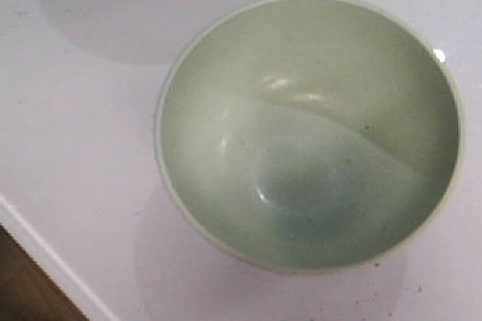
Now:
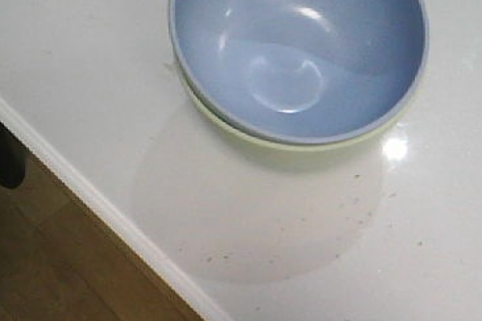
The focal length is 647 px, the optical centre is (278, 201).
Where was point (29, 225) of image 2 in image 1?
hidden
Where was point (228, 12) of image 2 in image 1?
[227, 106]
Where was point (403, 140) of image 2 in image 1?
hidden
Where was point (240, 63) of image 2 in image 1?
[241, 160]
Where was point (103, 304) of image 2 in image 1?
hidden
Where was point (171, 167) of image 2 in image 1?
[164, 275]
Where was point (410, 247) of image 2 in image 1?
out of view
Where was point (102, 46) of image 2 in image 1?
[89, 118]
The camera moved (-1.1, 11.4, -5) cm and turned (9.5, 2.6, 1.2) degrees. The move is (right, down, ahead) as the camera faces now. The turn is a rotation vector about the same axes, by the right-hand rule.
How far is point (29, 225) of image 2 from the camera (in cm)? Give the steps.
Match in image 1: hidden, so can't triangulate
Depth: about 127.9 cm
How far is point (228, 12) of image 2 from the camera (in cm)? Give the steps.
Match in image 1: (227, 106)
Lens distortion: small
With the camera's turn undone = (227, 106) rotated by (-9.5, -2.6, -1.2) degrees = (197, 215)
Shift in y = 215 - 12 = 203 px
Pixels from centre = 215 - 201 = 14 px
Depth = (focal length * move down - pixels from centre * move ahead) / shift = (647 * 11.4 - 14 * (-5)) / 203 = (7375.8 - (-70)) / 203 = 7445.8 / 203 = 36.7 cm
